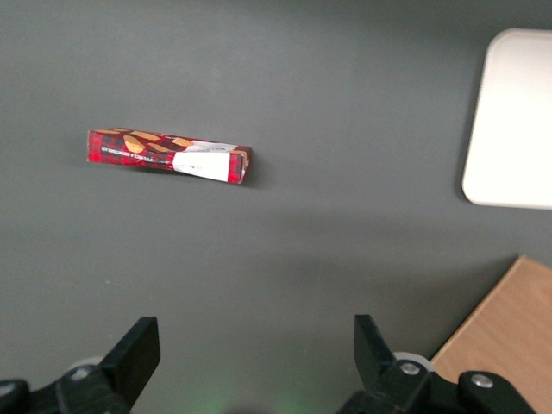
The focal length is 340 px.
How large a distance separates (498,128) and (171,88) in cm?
52.8

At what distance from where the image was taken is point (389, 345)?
641 millimetres

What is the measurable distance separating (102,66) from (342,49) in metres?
0.38

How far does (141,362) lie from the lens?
13.0 cm

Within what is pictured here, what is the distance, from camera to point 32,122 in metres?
0.54

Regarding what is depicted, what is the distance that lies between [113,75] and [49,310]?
0.45 metres

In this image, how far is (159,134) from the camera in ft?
1.77

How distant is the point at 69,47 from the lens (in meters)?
0.51

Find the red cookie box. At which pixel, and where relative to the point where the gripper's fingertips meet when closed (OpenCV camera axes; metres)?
[169, 156], offset (-0.134, -0.126, 0.284)

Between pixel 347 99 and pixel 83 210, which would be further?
pixel 83 210

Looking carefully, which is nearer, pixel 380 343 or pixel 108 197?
pixel 380 343

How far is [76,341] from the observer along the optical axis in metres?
0.64

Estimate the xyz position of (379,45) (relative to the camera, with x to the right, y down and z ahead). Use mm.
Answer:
(156, -255, 511)

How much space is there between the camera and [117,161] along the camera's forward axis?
17.83 inches

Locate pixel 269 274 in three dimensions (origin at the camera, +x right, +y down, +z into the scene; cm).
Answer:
(-1.6, 11.4, 60.6)

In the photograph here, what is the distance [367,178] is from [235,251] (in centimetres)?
26.0

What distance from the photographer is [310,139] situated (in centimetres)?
54.6

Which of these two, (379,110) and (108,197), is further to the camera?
(108,197)
